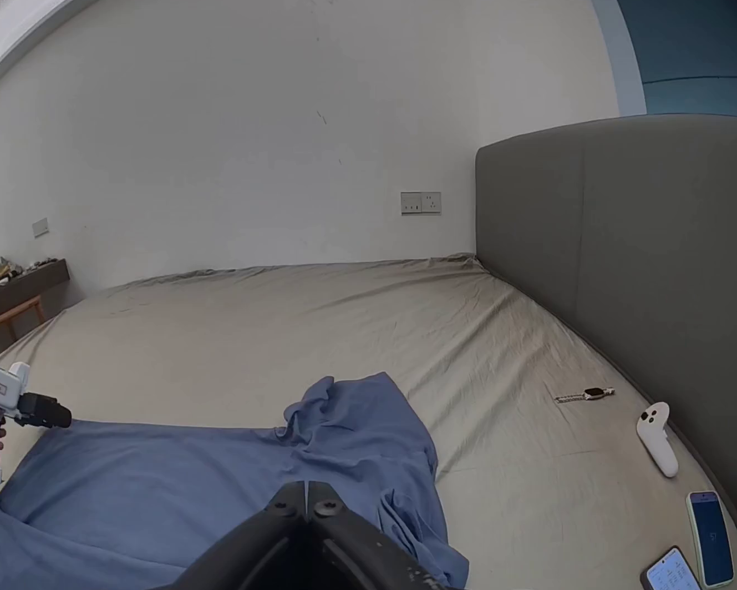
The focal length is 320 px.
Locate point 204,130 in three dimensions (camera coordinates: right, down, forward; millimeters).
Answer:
(-691, -779, 1187)

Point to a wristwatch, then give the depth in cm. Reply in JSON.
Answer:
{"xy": [586, 395], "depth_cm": 46.0}

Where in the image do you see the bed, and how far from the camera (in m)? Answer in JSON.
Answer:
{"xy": [299, 334], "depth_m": 0.709}

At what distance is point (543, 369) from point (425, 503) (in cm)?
39.6

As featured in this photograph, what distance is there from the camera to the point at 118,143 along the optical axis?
3.744 feet

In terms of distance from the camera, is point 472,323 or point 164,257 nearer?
point 472,323

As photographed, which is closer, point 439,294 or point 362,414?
point 362,414

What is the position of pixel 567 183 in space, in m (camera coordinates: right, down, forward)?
(0.492, -0.285, 0.664)

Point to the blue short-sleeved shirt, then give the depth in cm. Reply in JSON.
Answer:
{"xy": [182, 498], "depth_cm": 26.7}

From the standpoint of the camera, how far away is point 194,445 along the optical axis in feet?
1.165

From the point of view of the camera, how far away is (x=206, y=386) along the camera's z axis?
50.2 cm

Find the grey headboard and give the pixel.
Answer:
(644,296)

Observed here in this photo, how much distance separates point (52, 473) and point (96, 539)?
18.1 cm

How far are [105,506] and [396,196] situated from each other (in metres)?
1.381

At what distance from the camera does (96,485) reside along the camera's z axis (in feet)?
0.816

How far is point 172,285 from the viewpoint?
1.248 meters

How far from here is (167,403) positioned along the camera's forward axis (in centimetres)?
44.6

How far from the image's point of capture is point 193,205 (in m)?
1.288

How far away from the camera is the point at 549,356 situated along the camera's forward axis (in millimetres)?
591

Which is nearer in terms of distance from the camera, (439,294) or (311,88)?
(439,294)

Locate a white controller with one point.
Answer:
[654,444]

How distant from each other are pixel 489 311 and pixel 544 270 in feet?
0.691
